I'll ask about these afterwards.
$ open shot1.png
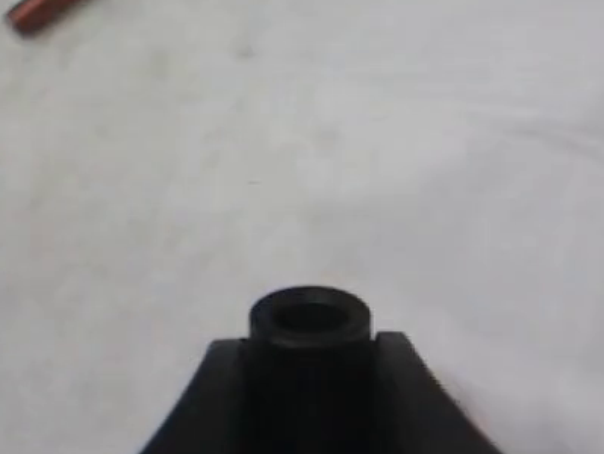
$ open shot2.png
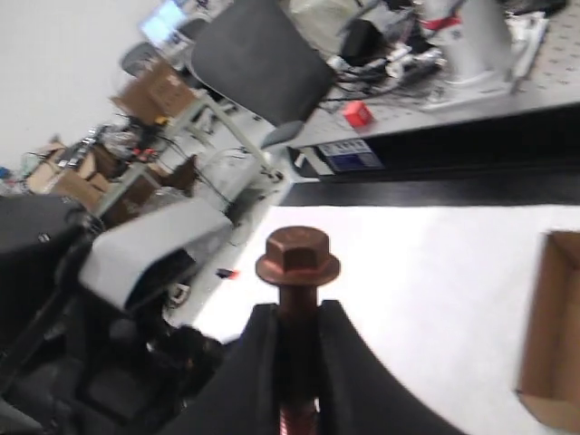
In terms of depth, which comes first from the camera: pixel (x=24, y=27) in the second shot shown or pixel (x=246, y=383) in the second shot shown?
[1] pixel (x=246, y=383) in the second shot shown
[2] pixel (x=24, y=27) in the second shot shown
1
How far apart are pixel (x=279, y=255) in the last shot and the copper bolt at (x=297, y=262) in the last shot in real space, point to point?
4 mm.
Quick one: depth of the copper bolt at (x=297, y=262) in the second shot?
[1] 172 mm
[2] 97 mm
2
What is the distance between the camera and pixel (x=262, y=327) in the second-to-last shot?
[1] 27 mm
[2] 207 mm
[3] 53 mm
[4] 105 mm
4
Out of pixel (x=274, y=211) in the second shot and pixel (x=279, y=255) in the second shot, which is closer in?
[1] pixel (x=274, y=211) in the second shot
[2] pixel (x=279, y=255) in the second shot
2
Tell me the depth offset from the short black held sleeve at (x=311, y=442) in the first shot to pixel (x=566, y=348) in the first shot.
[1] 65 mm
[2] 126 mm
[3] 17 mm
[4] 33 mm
2
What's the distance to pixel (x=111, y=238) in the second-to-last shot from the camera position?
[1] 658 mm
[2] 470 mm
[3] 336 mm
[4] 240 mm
4
